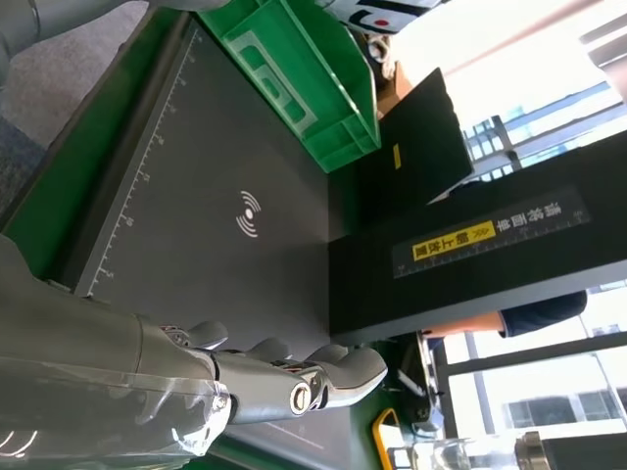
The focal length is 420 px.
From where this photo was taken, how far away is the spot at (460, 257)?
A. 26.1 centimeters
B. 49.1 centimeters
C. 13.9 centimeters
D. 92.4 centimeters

B

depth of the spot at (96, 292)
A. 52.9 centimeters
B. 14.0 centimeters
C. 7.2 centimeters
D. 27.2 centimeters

D

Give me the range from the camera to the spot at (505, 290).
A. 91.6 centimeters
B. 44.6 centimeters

B

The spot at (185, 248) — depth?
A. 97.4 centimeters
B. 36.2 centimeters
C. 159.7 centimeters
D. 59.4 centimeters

B

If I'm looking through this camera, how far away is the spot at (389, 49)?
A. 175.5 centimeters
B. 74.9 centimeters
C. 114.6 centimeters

C

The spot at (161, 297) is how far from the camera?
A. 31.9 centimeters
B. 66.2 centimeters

A

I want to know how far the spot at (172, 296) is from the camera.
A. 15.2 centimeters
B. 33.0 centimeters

B

